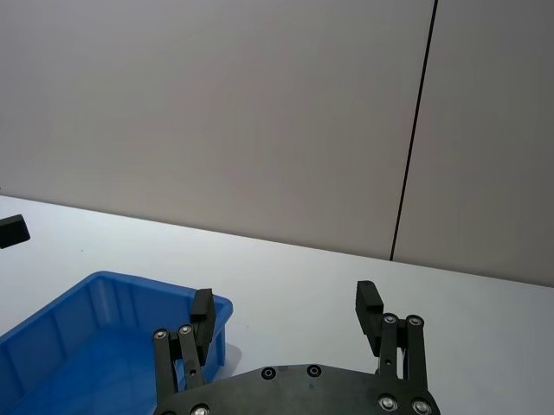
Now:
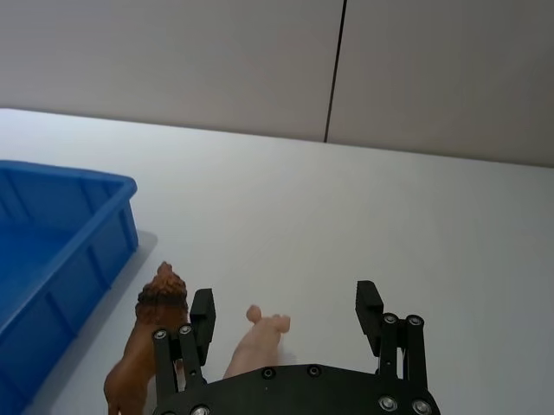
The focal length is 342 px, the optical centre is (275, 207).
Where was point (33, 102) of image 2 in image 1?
[138, 212]
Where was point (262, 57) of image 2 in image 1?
[335, 185]
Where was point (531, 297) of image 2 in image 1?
out of view
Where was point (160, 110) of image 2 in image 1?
[242, 223]
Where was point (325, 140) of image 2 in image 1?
[390, 258]
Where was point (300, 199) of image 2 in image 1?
hidden
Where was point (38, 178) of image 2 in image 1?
[153, 294]
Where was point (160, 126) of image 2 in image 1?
[241, 238]
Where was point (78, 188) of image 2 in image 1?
[183, 304]
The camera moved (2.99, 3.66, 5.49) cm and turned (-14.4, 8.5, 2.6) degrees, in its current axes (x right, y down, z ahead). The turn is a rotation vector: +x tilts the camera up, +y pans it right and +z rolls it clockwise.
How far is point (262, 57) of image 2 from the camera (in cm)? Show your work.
Match in image 1: (335, 185)
Lens distortion: small
Corrected for the turn = (335, 185) rotated by (14.4, -8.5, -2.6) degrees = (282, 95)
Parallax in y = 95 - 57 = 38 px
Pixels from centre = 95 - 207 = -112 px
Depth = (focal length × move down - pixels from centre × move ahead) / parallax = (342 × 3.66 - (-112) × 5.49) / 38 = (1251.72 - (-614.88)) / 38 = 1866.6 / 38 = 49.1 cm
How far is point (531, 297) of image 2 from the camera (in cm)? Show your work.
Match in image 1: out of view, so can't triangulate
Depth by eye ≈ 31.0 cm
